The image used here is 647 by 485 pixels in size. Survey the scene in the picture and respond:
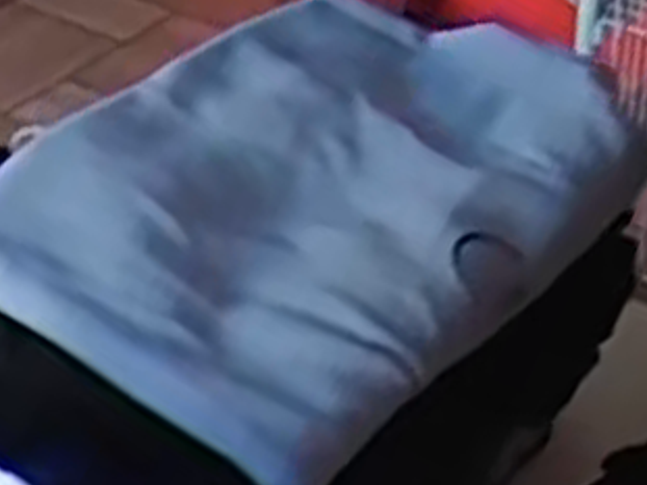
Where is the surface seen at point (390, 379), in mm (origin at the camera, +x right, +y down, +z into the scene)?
(27, 55, 621)

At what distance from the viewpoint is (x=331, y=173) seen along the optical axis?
735 millimetres

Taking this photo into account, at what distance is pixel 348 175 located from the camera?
0.729m

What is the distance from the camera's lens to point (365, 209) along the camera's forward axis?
705 mm

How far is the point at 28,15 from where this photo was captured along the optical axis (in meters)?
2.841

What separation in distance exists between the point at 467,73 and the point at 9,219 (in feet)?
0.798

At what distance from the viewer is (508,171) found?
0.709 m

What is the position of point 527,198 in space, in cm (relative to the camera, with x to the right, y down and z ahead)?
(9.1, -2.0, 69.4)

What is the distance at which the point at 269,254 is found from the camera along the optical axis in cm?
69.0

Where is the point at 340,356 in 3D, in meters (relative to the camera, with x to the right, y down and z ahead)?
(0.007, 0.046, 0.620)

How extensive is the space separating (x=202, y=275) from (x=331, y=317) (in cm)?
6.7

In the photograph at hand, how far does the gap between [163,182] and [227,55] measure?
0.114 metres

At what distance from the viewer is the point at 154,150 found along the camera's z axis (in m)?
0.721

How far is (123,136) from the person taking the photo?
0.734m

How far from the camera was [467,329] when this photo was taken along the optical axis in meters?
0.636
